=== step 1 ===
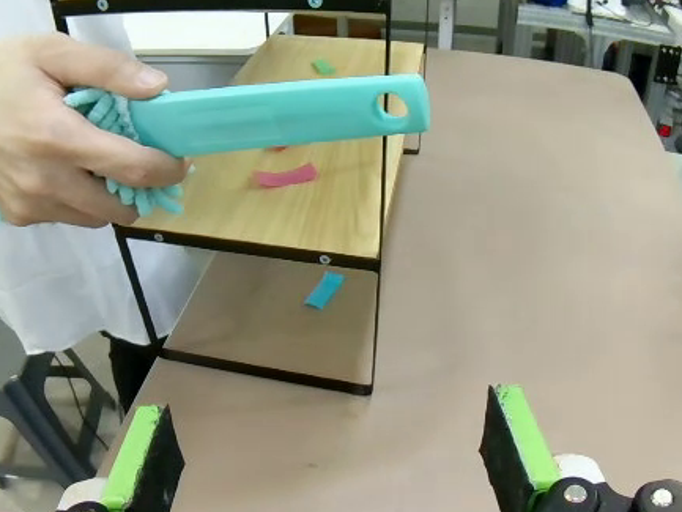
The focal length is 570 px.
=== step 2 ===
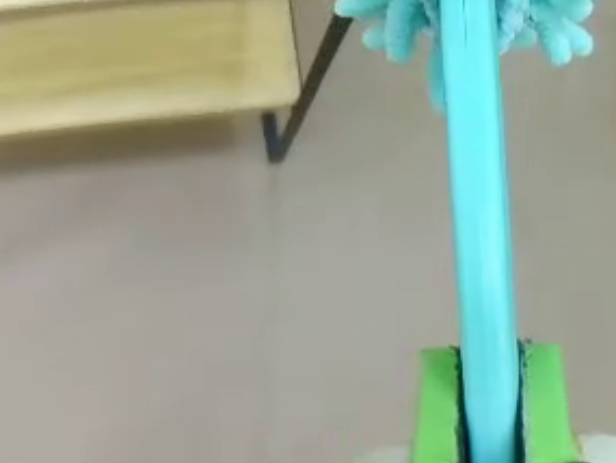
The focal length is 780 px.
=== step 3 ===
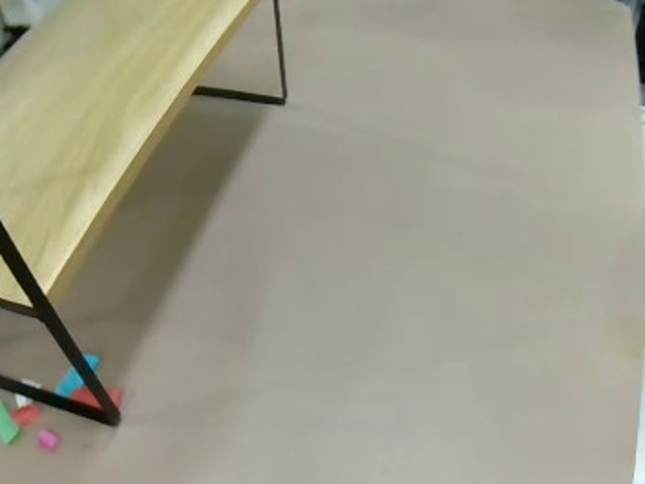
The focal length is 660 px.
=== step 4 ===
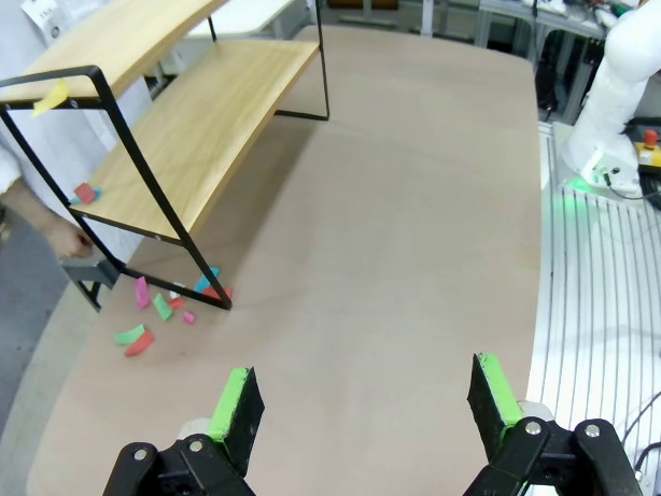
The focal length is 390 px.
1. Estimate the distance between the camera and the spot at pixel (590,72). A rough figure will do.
Roughly 1480 millimetres.
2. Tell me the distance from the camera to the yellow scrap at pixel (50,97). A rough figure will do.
Depth: 231 millimetres.
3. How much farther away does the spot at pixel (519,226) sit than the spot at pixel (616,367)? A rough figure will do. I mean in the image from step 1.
158 millimetres.
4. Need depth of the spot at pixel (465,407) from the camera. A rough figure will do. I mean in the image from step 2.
That's 129 millimetres.
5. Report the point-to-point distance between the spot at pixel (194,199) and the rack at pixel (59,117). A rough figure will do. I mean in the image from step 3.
roughly 188 millimetres
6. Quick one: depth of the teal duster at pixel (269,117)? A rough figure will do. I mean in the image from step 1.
Somewhere near 250 millimetres.
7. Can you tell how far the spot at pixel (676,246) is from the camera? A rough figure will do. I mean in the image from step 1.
About 636 millimetres from the camera.
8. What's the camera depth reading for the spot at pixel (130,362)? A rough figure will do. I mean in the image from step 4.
I'd say 470 millimetres.
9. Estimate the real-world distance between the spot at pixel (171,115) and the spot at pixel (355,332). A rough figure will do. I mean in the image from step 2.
approx 258 millimetres
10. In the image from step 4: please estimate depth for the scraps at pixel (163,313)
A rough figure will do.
The scraps at pixel (163,313) sit about 506 millimetres away.
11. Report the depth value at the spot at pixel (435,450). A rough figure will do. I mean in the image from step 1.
Around 450 millimetres.
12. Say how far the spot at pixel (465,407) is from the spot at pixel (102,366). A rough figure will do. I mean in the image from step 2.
Around 533 millimetres.
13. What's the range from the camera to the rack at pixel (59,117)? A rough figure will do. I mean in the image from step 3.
Approximately 476 millimetres.
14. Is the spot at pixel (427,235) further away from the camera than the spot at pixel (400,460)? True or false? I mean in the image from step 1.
True
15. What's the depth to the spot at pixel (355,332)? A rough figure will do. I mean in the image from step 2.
655 millimetres.
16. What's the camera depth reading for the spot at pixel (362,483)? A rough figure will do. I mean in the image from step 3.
Roughly 451 millimetres.
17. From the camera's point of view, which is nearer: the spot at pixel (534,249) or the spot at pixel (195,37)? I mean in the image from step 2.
The spot at pixel (195,37) is the nearer one.
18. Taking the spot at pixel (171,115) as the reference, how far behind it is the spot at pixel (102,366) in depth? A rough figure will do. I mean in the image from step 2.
Approximately 125 millimetres.
